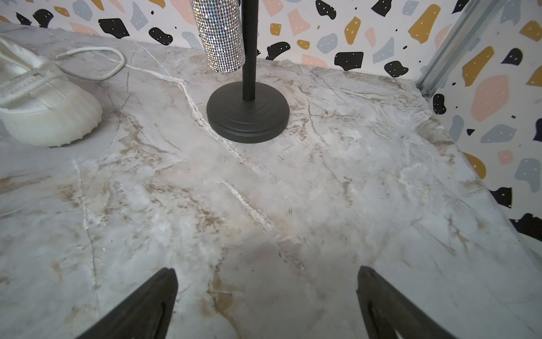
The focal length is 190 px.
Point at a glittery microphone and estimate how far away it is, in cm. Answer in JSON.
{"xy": [217, 14], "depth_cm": 15.1}
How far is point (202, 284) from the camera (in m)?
0.142
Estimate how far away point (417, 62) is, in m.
0.380
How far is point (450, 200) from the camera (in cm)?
20.4
